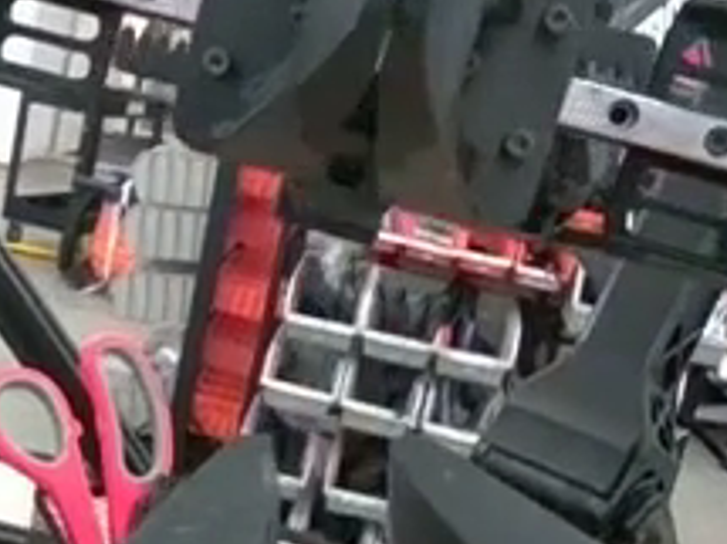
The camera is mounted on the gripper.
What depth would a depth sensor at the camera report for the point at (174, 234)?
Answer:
2.51 m.
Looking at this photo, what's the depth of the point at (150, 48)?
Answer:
0.24 m.
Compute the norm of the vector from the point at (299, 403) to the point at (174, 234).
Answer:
0.62 m.
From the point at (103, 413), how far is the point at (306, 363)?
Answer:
1.68 m.
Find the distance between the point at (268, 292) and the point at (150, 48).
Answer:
2.04 m.
